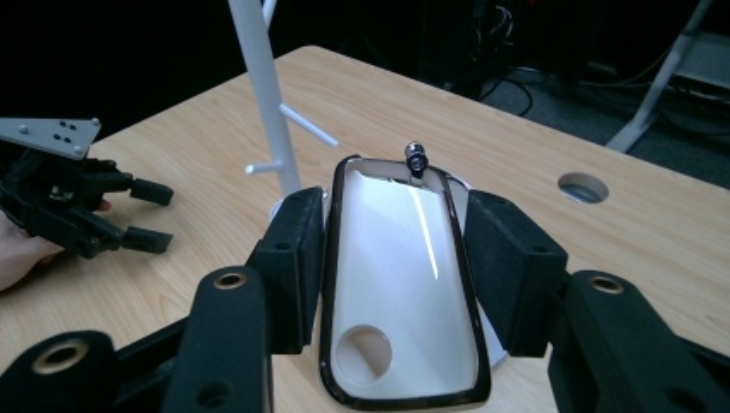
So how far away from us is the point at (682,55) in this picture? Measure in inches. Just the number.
48.9
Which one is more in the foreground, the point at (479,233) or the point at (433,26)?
point at (479,233)
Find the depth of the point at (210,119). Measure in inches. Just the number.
21.7
